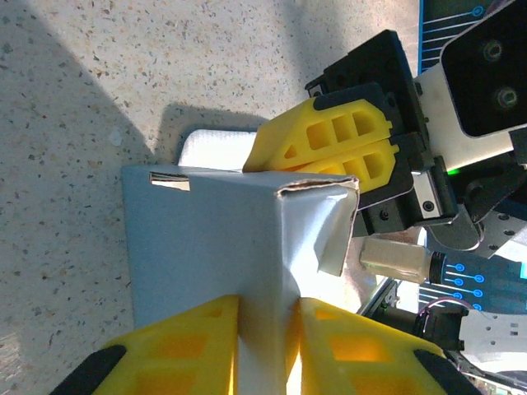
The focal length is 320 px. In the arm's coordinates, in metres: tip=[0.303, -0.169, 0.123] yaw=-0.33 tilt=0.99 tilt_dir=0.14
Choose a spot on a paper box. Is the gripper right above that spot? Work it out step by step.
Paper box: at (206, 238)
Going straight down, the gripper lands at: (189, 287)
Gap right in the image ≈ -0.005 m, after correcting for the viewing angle (in raw pixels, the point is right of the landing spot)
Gap up in the image ≈ 0.021 m
Image right, in the arm's axes = (cos(yaw), sin(yaw)) = (cos(-0.33), sin(-0.33)) = (0.946, -0.324)
Image up, in the arm's axes = (-sin(yaw), cos(yaw)) = (0.324, 0.946)
Move = gap right · image right + gap up · image up = -0.005 · (0.946, -0.324) + 0.021 · (0.324, 0.946) = (0.002, 0.021) m
New position = tip + move = (0.303, -0.169) + (0.002, 0.021) = (0.305, -0.148) m
Length of the move = √(0.002² + 0.021²) = 0.021 m
Lined up (within 0.02 m)? 0.021 ≥ 0.02, so no
